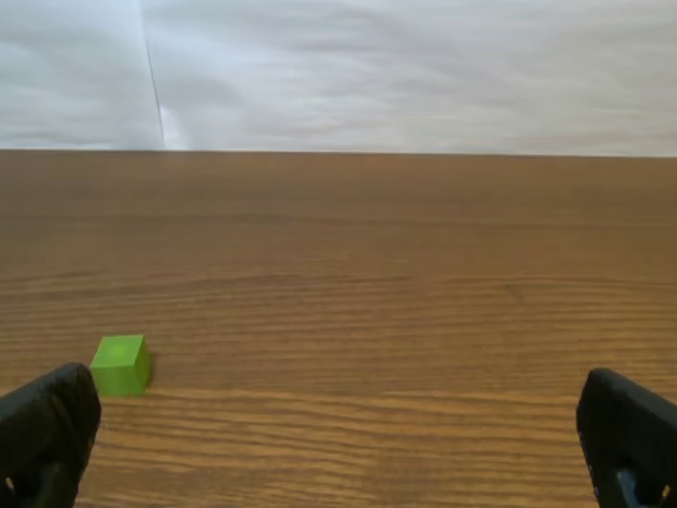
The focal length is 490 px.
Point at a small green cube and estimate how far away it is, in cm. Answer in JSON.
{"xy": [122, 362], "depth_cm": 29.6}
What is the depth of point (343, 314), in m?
0.373
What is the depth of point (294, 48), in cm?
56.4
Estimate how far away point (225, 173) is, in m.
0.580
